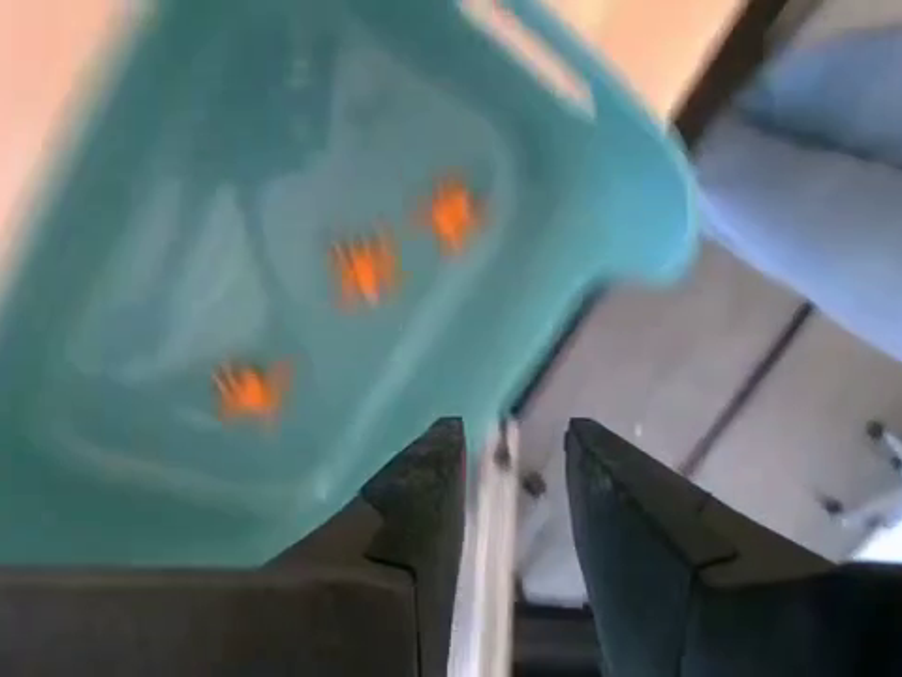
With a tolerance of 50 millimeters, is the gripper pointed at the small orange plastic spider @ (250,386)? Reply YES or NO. NO
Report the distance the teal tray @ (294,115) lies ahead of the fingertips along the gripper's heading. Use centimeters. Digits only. 10.3
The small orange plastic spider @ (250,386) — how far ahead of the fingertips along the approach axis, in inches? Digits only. 4.2
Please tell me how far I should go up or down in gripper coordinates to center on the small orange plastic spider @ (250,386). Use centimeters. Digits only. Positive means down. 3.6
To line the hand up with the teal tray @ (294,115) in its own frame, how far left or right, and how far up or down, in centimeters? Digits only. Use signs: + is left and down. 6.4, -5.7
